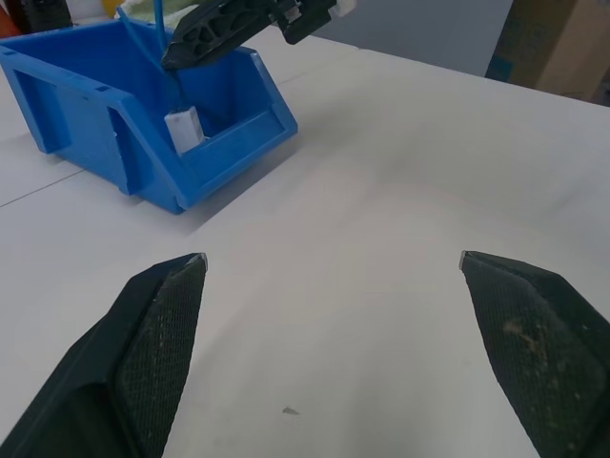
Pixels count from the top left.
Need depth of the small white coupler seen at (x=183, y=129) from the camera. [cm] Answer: 25.1 cm
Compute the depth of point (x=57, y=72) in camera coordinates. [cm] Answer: 21.4 cm
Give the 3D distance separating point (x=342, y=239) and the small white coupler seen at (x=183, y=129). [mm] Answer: 129 mm
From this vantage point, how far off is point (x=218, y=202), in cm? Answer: 26.2 cm
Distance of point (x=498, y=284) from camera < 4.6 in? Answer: Yes
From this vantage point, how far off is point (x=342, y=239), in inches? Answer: 9.6 in
